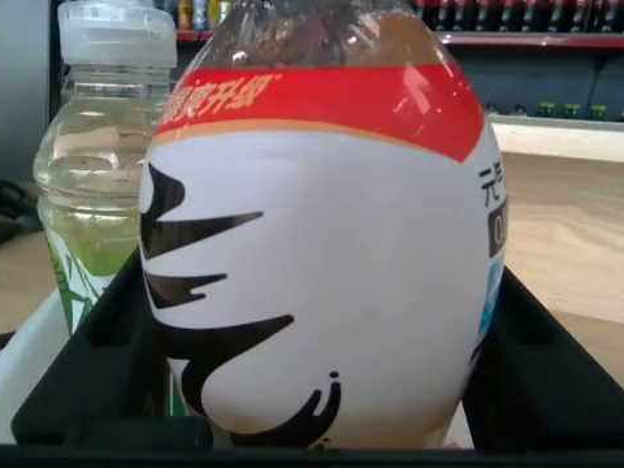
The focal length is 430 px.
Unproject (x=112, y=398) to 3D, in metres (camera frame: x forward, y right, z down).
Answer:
(0.066, -0.032, 0.026)

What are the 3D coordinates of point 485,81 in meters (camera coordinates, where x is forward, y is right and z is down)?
(1.732, 0.676, -0.599)

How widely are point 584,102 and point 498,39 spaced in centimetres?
41.4

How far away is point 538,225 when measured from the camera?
0.426 metres

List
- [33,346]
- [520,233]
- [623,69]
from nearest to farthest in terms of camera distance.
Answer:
1. [33,346]
2. [520,233]
3. [623,69]

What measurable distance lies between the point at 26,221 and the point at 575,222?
619mm

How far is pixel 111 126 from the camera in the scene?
131 millimetres

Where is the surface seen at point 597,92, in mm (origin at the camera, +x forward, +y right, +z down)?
(1651, 1040, -518)

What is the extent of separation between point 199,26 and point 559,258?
64.76 inches

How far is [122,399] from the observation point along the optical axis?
0.218 feet

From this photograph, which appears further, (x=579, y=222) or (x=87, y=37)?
(x=579, y=222)

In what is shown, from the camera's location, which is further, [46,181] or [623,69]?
[623,69]

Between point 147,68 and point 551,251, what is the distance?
0.414 meters

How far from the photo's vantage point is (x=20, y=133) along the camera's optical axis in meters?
0.368

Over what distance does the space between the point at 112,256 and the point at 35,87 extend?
1.026ft

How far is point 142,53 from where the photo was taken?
0.138 m

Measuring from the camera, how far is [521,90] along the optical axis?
1.711 metres

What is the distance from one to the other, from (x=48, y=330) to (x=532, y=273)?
0.424m

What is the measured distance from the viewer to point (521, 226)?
1.412 feet

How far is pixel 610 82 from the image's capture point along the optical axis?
163.0 cm

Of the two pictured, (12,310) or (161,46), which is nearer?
(161,46)

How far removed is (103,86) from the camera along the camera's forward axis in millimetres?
135

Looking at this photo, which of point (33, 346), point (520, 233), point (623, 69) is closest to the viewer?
point (33, 346)
